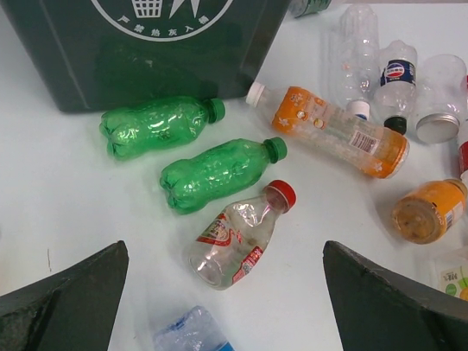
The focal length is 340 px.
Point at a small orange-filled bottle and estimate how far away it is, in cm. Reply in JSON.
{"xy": [424, 215], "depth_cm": 39.8}
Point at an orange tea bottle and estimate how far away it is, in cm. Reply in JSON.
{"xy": [299, 114], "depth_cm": 42.7}
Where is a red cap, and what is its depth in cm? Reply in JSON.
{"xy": [280, 186], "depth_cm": 40.4}
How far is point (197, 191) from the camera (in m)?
0.375
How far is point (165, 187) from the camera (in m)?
0.386
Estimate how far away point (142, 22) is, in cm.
31.3
